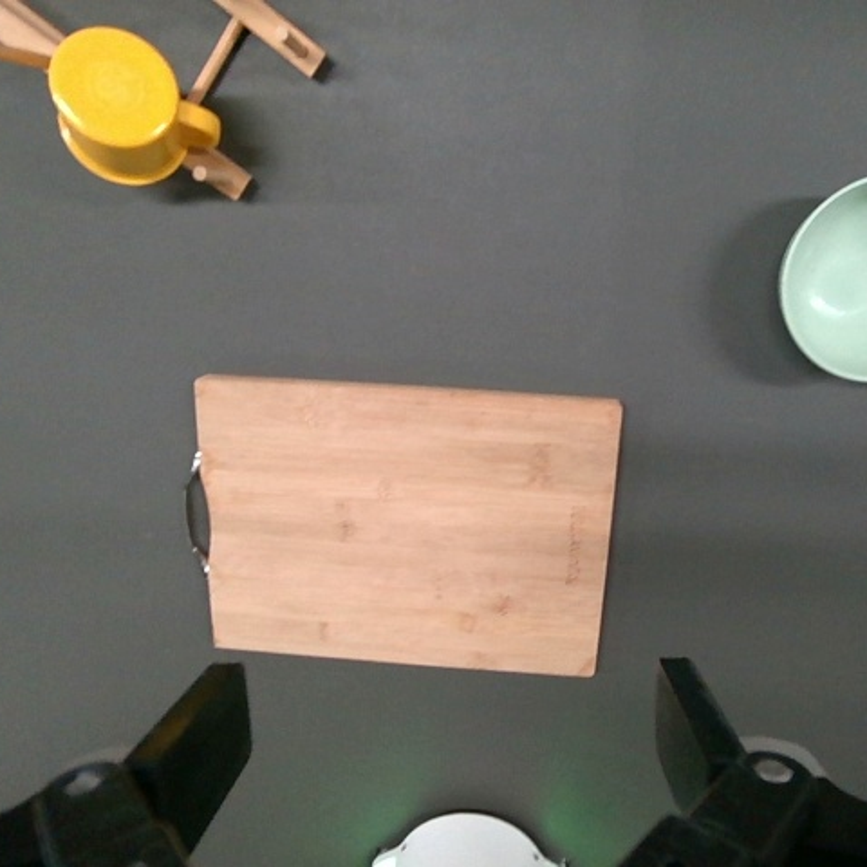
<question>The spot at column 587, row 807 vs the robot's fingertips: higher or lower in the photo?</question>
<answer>lower</answer>
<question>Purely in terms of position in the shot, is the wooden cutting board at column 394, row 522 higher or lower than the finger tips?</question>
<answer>higher</answer>
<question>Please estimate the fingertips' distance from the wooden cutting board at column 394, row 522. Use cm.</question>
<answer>40.4 centimetres</answer>
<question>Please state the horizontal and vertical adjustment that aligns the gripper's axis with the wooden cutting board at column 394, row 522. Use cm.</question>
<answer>left 7.4 centimetres / down 3.8 centimetres</answer>
